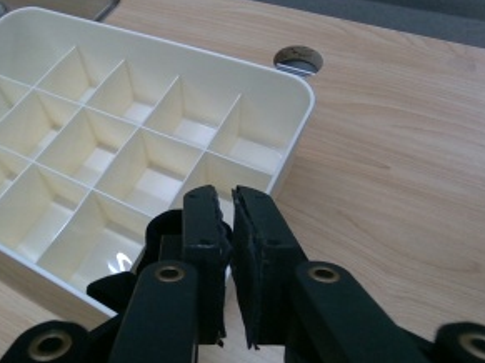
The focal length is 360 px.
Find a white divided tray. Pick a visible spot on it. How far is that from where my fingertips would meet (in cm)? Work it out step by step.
Where the fingertips would meet: pixel (221, 214), depth ≈ 11.2 cm
White divided tray: pixel (82, 117), depth ≈ 30.9 cm
Ahead = object depth − fingertip depth = 30.9 − 11.2 = 19.7 cm
Right of the fingertips ≈ -10.3 cm
Down from the fingertips ≈ -7.1 cm
Total distance = √(ahead² + right² + down²) = √(19.7² + (-10.3)² + (-7.1)²) = 23.3 cm
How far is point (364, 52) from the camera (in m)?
0.37
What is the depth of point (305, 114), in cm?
23.6
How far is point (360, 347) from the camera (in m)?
0.05
